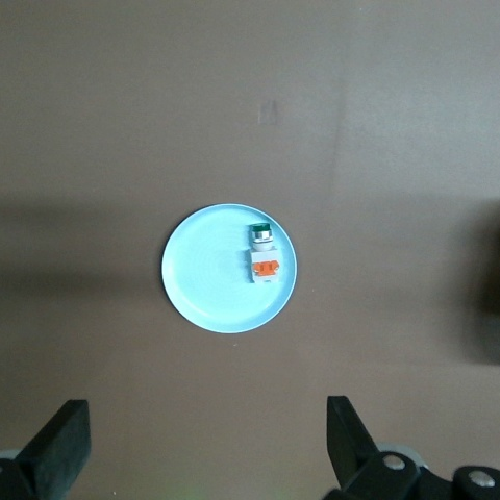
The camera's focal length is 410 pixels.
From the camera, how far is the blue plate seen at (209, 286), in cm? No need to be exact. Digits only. 57
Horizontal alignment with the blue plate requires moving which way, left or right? left
